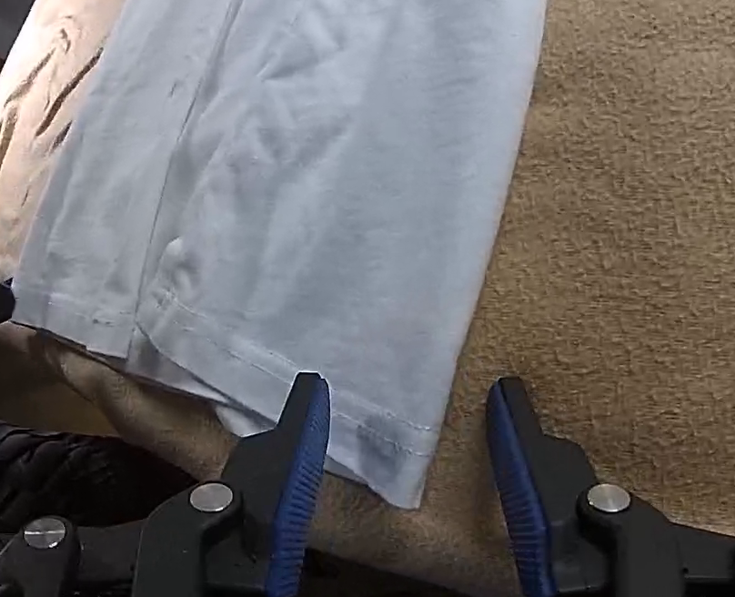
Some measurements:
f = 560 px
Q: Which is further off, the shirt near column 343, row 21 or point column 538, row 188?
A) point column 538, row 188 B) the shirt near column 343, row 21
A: B) the shirt near column 343, row 21
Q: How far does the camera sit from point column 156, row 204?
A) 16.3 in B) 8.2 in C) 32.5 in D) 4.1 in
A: B) 8.2 in
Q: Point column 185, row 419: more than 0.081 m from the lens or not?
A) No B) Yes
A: B) Yes
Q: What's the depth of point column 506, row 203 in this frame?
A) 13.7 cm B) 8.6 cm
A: A) 13.7 cm
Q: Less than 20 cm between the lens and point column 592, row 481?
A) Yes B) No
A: A) Yes
